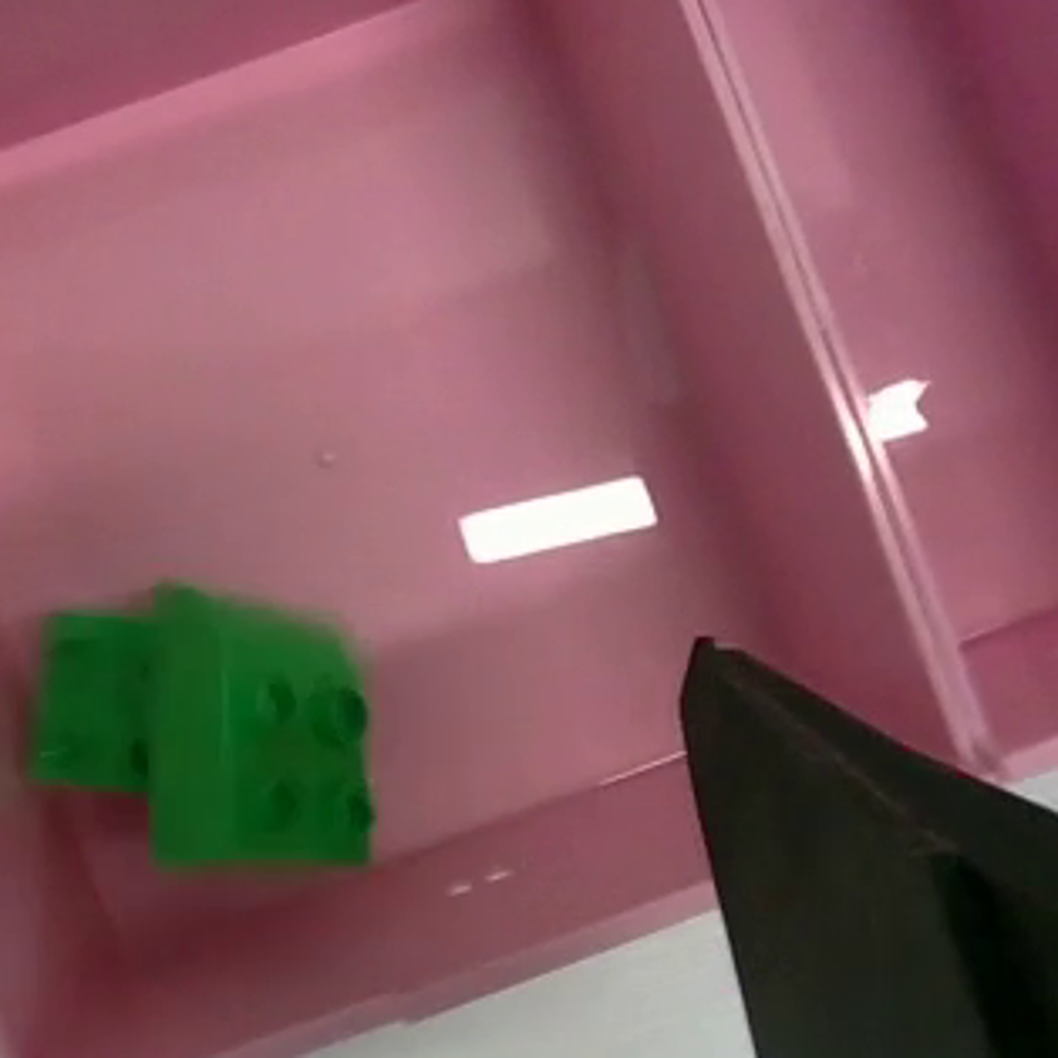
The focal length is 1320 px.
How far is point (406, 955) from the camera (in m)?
0.201
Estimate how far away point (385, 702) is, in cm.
25.7
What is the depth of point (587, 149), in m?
0.260
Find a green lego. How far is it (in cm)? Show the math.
Position in the image: (264, 719)
Edges: (262, 608), (262, 864)
Apparent size = 864 − 608 = 256 px
Actual size ≈ 4.2 cm
Depth = focal length × actual size ÷ apparent size = 1320 × 4.2 ÷ 256 = 21.7 cm
